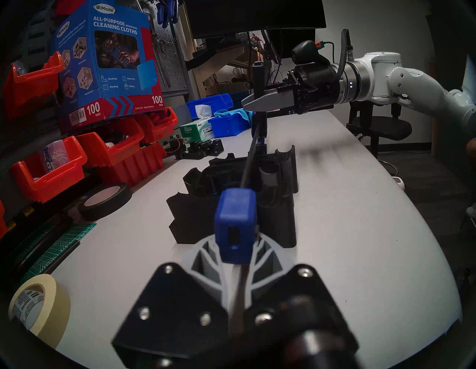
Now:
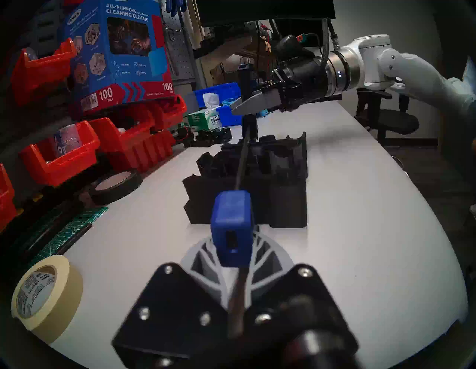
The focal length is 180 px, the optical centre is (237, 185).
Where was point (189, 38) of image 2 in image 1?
[181, 50]
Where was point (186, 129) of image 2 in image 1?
[178, 141]
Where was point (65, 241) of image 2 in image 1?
[54, 259]
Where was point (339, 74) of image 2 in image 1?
moved
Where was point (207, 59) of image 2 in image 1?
[199, 70]
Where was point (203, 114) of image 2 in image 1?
[195, 125]
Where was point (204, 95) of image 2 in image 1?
[197, 107]
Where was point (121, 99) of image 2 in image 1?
[108, 114]
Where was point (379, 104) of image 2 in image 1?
[371, 111]
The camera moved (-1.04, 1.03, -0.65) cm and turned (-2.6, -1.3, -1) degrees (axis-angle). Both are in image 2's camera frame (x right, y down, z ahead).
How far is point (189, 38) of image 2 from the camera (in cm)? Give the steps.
In image 1: (181, 50)
Lens distortion: too large to triangulate
Depth by eye: about 76.6 cm
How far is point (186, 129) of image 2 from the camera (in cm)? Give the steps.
In image 1: (178, 141)
Lens distortion: small
Corrected for the turn = (178, 141) rotated by (2.6, 1.3, 1) degrees = (183, 132)
Disparity in x = 183 - 186 = -3 px, too small to triangulate
Depth by eye: about 60.9 cm
